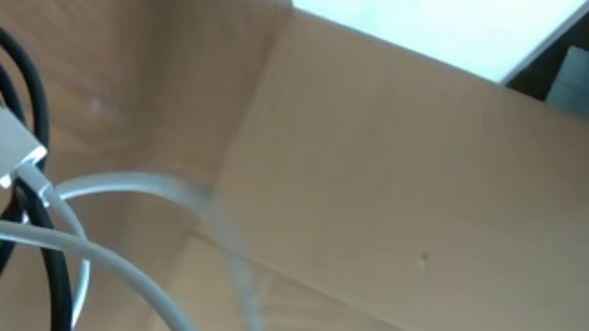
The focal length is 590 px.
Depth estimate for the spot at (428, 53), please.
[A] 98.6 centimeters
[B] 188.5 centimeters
[A]
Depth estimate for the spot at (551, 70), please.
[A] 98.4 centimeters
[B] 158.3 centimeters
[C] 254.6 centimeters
[A]
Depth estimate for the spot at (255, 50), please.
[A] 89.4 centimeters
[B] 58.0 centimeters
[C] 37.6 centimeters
[A]
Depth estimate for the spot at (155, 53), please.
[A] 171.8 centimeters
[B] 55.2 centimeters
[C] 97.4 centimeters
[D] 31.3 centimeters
[B]
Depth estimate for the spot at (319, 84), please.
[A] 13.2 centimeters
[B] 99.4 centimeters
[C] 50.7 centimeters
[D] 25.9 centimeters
[B]
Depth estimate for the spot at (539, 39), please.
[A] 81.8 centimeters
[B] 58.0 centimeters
[A]
